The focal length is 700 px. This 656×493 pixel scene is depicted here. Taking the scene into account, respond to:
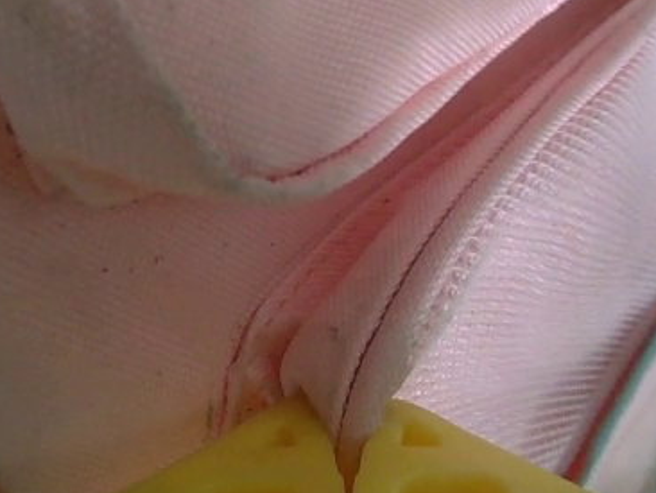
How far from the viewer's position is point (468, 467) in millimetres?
74

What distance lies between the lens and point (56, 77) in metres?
0.068

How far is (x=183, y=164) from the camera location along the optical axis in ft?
0.256

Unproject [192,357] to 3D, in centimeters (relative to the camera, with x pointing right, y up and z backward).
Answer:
(-1.9, -1.6, -10.1)

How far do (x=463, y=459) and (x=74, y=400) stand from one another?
5.0cm

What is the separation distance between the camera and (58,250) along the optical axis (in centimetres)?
8.3

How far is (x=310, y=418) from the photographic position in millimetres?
88

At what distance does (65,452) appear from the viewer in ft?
0.307

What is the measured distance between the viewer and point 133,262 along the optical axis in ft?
0.296

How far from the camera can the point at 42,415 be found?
90 millimetres

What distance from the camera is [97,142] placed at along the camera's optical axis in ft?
0.240

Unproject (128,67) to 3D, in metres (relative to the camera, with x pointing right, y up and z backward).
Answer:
(-0.020, 0.018, -0.069)

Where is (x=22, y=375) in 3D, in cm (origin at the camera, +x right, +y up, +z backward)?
(-3.7, -1.6, -8.7)

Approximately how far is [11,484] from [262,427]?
33 millimetres

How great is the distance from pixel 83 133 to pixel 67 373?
3.4 centimetres

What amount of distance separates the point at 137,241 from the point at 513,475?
0.171 feet
